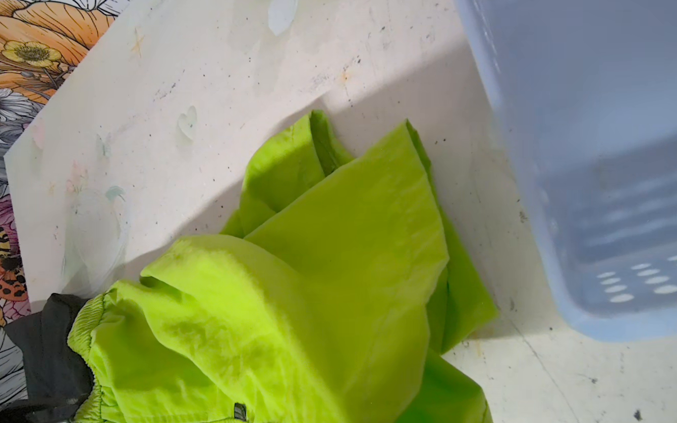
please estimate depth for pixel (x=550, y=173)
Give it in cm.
20.0 centimetres

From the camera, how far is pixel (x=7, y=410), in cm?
37.4 centimetres

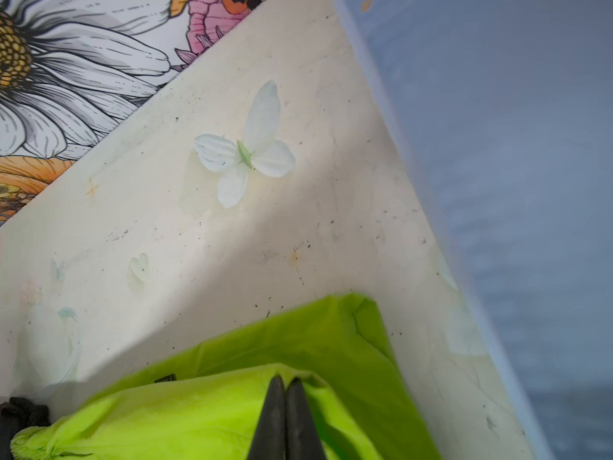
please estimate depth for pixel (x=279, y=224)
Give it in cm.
23.3 centimetres

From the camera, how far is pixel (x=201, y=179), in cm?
26.7 centimetres

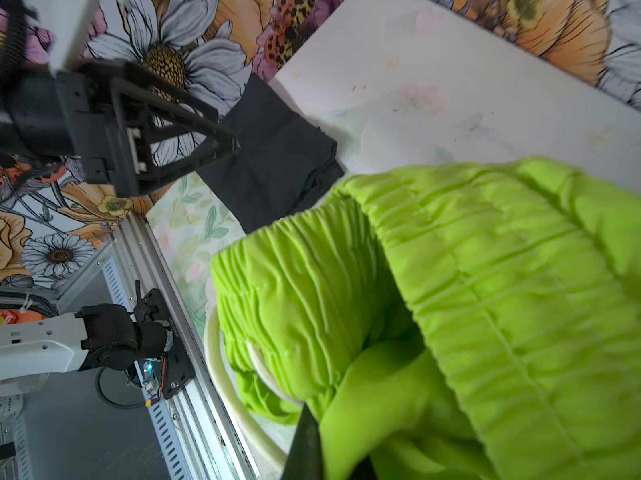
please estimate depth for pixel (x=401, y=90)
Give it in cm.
48.4 centimetres

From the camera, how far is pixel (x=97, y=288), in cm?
63.3 centimetres

